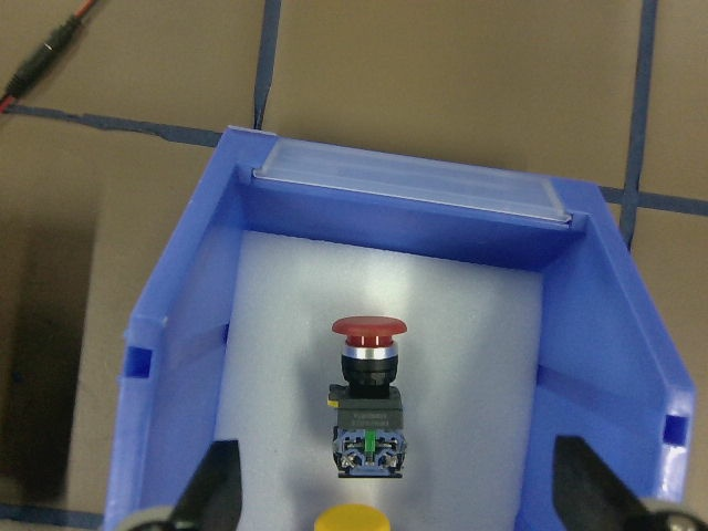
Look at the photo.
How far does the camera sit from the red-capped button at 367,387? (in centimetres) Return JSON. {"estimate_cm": 25.1}
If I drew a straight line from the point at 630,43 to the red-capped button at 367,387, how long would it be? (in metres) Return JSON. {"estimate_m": 0.274}
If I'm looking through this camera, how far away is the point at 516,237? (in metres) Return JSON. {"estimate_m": 0.267}
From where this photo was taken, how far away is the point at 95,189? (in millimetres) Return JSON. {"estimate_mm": 313}
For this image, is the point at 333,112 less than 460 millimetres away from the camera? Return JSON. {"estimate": true}
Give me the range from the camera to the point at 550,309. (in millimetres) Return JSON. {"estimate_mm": 283}
